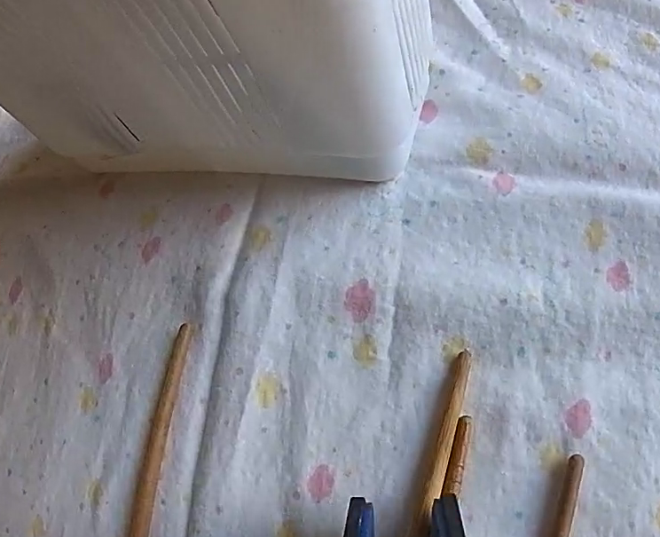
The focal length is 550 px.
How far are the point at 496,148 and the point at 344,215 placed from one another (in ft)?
0.17

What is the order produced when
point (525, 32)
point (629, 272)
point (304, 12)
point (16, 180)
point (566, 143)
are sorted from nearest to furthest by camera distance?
1. point (304, 12)
2. point (629, 272)
3. point (566, 143)
4. point (525, 32)
5. point (16, 180)

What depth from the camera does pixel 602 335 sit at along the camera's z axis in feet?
0.43

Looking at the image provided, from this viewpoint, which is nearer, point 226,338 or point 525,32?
point 226,338

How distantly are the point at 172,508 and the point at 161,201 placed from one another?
10.3 cm

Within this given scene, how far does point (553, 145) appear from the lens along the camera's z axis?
0.16 m

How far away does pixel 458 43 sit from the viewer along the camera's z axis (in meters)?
0.18

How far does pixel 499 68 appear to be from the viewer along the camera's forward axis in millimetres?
175

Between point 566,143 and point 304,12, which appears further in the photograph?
point 566,143

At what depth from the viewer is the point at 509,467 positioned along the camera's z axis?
12.3 centimetres

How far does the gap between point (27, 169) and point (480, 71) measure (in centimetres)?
19.6

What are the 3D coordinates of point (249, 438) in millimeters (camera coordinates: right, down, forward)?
(-23, 46, 144)

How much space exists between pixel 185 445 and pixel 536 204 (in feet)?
0.40

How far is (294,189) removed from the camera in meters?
0.17

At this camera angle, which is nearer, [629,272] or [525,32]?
[629,272]

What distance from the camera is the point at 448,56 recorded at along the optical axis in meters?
0.18

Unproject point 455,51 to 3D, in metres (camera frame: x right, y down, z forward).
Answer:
(0.042, -0.080, 0.183)

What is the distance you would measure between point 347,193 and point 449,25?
0.08 metres

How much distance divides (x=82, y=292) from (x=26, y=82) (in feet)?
0.25

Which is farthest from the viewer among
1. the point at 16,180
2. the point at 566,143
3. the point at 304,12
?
the point at 16,180

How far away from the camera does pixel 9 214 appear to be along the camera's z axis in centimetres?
21.5

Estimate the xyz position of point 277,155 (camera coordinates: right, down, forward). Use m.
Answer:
(-0.016, -0.035, 0.164)

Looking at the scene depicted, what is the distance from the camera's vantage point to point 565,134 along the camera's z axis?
15.8cm
